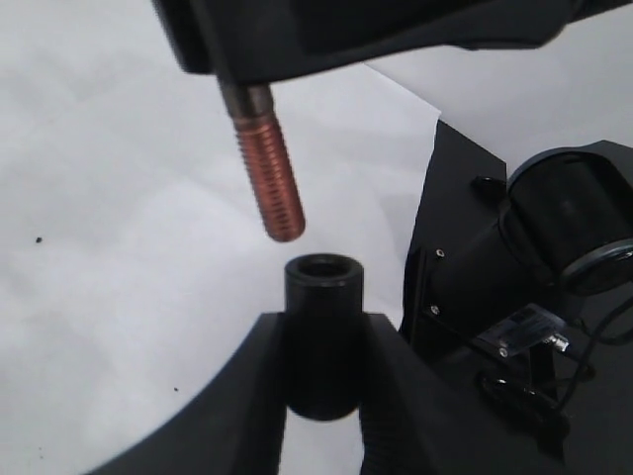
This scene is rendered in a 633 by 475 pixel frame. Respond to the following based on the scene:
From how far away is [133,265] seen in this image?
0.295 meters

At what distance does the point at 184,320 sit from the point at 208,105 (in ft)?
0.676

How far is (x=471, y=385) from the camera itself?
0.365 metres

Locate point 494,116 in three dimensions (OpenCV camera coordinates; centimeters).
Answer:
(22.1, -12.6, 61.5)

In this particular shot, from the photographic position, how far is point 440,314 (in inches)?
15.25

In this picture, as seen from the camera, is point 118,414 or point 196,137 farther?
point 196,137

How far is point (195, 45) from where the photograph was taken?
0.330 feet

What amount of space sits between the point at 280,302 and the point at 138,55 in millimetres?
250

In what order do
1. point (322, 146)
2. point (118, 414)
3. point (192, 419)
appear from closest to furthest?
point (192, 419) < point (118, 414) < point (322, 146)

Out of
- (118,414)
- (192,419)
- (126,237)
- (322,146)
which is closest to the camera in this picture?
(192,419)

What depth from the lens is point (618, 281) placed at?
0.994ft

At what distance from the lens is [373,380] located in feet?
0.313

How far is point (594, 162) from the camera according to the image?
317mm

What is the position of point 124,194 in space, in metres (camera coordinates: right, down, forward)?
(-0.127, -0.015, 0.324)

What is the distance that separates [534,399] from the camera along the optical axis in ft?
1.220

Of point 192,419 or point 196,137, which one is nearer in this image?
point 192,419

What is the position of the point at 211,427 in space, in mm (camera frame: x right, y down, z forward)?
(-15, 30, 71)

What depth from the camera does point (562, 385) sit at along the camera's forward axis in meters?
0.400

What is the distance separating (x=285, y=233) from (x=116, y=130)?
0.904 ft

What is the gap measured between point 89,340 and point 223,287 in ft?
0.276

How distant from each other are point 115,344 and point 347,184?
0.814 ft

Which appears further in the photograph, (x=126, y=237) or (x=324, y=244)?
(x=324, y=244)

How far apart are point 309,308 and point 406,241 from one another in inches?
13.44
